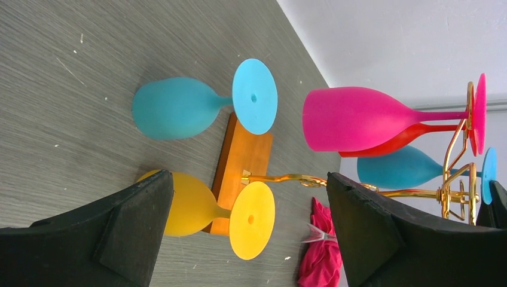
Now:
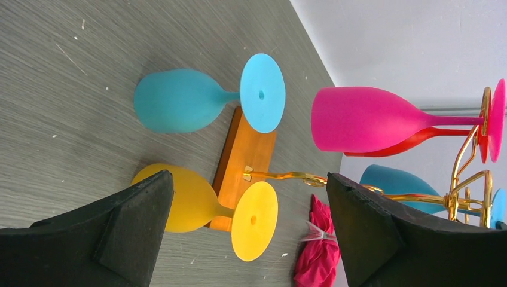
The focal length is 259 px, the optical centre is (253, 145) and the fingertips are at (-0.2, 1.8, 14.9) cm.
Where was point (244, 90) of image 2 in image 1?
[236, 93]
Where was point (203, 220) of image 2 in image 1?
[203, 222]
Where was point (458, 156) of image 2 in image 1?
[448, 151]
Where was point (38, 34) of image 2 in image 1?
[39, 50]
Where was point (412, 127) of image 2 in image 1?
[401, 124]
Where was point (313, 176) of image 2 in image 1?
[310, 177]
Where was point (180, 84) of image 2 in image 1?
[176, 92]
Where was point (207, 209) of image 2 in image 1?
[206, 211]
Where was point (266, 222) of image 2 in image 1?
[264, 221]
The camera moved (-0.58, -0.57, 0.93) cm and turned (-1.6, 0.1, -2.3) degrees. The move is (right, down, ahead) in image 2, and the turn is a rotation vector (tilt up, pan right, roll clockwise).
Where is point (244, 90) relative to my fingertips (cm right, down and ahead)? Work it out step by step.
Same point in image 1: (236, 93)
Lens distortion: small
Corrected for the turn = (236, 93) rotated by (1.6, -0.1, 2.3) degrees = (238, 85)
Disparity in x = 238 − 244 = -6 px, too small to triangulate
Depth ≈ 22.4 cm
Right of the camera = (x − centre x) × depth ÷ focal length = (244 − 253) × 22.4 ÷ 259 = -0.8 cm
Down from the camera = (y − centre y) × depth ÷ focal length = (90 − 145) × 22.4 ÷ 259 = -4.8 cm
Offset = (right, down, depth) − fingertips = (-0.8, -4.8, 22.4) − (-0.2, 1.8, 14.9) = (-0.6, -6.6, 7.5) cm
Between the fingers? no
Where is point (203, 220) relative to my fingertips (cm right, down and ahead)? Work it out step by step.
Same point in image 1: (203, 222)
Lens distortion: small
Corrected for the turn = (203, 222) rotated by (1.6, -0.1, 2.3) degrees = (200, 212)
Disparity in y = 212 − 220 = -8 px, too small to triangulate
Depth ≈ 28.2 cm
Right of the camera = (x − centre x) × depth ÷ focal length = (203 − 253) × 28.2 ÷ 259 = -5.4 cm
Down from the camera = (y − centre y) × depth ÷ focal length = (220 − 145) × 28.2 ÷ 259 = 8.2 cm
Offset = (right, down, depth) − fingertips = (-5.4, 8.2, 28.2) − (-0.2, 1.8, 14.9) = (-5.2, 6.4, 13.3) cm
Between the fingers? no
